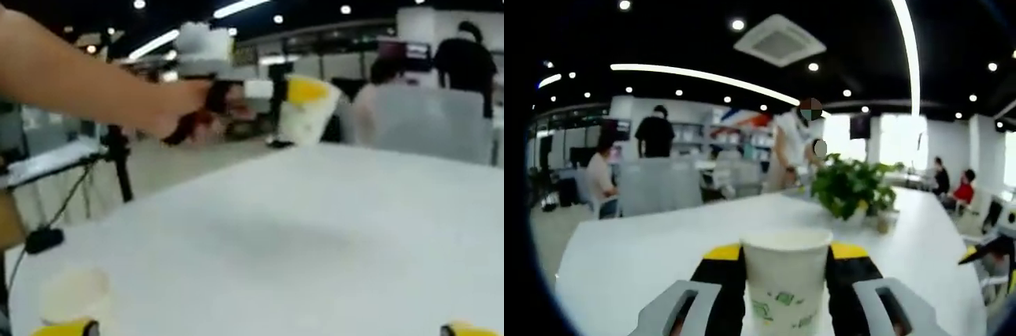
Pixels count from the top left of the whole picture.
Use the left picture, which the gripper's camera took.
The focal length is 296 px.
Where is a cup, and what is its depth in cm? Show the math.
Pixel: (304, 109)
Edge pixels: (301, 145), (316, 78)
Size in the image = sqrt((316 - 301)^2 + (145 - 78)^2) = 69 px
Physical size: about 8.4 cm
Depth = focal length * physical size / size in the image = 296 * 8.4 / 69 = 36.0 cm
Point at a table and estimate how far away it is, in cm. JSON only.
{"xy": [362, 262], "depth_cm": 40.0}
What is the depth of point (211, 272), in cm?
40.6
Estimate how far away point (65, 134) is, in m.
5.204
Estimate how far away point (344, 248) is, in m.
0.442
